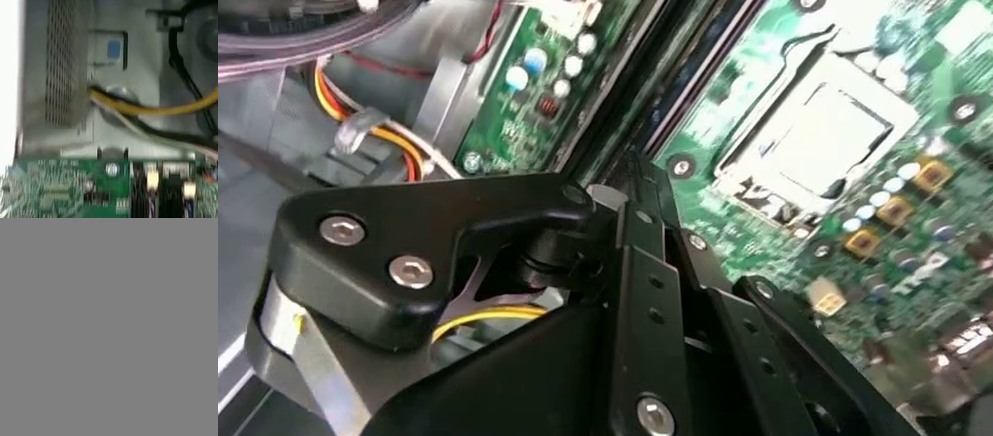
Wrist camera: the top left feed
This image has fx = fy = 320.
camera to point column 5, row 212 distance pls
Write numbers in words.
Twenty centimetres

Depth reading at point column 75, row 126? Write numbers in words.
Thirteen centimetres

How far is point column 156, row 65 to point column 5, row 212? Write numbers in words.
Thirteen centimetres

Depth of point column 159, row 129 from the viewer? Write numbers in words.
Twenty-one centimetres

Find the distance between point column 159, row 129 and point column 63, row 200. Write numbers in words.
Eight centimetres

